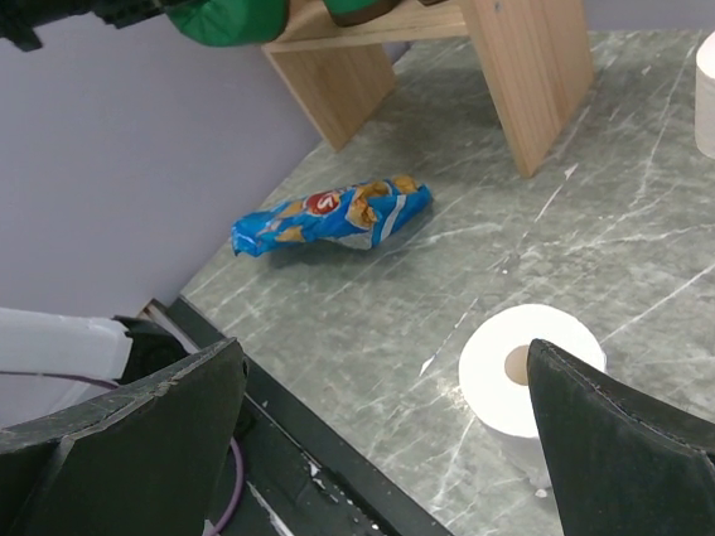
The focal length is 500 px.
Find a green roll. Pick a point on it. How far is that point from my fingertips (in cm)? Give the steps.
Where the fingertips would meet: at (384, 352), depth ≈ 14.9 cm
Green roll: at (231, 18), depth ≈ 53.3 cm
Ahead = object depth - fingertip depth = 53.3 - 14.9 = 38.4 cm
Right of the fingertips ≈ -18.0 cm
Down from the fingertips ≈ -31.4 cm
Straight-line distance = sqrt(ahead^2 + right^2 + down^2) = sqrt(38.4^2 + (-18.0)^2 + (-31.4)^2) = 52.8 cm
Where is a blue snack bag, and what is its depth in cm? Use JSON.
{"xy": [360, 216], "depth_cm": 57.9}
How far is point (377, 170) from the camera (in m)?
0.799
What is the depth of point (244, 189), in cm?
90.4
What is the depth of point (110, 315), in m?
0.818
